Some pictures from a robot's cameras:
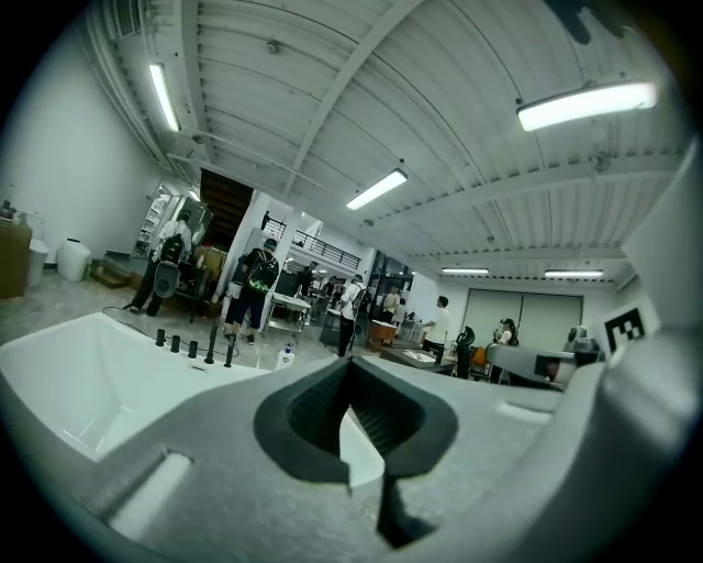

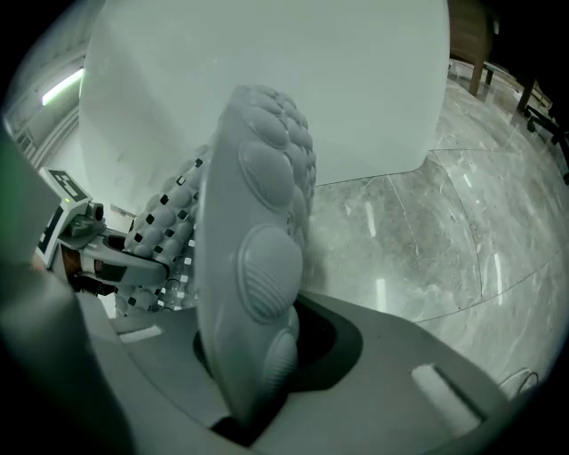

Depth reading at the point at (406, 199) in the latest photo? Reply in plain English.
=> The camera is 0.24 m from the point at (406, 199) in the latest photo.
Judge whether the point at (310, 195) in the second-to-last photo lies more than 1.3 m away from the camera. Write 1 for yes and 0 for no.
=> 1
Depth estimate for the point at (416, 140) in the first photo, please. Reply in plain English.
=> It's 1.38 m away.
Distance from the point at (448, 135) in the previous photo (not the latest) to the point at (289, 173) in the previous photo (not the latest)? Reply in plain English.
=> Straight line: 2.50 m.
